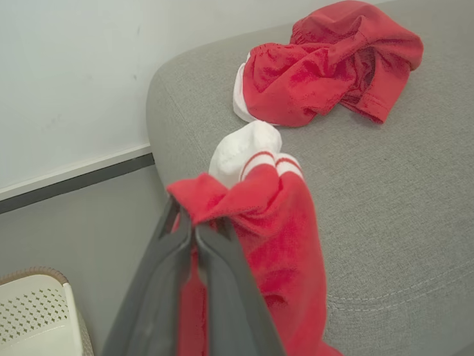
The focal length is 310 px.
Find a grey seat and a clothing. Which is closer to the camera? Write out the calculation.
Grey seat: at (464, 190), depth ≈ 27.2 cm
Clothing: at (346, 62), depth ≈ 32.1 cm
Compare the depths: 27.2 < 32.1
Closer to the camera: grey seat
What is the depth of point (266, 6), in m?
0.678
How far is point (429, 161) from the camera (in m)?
0.293
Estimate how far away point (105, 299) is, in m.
0.589
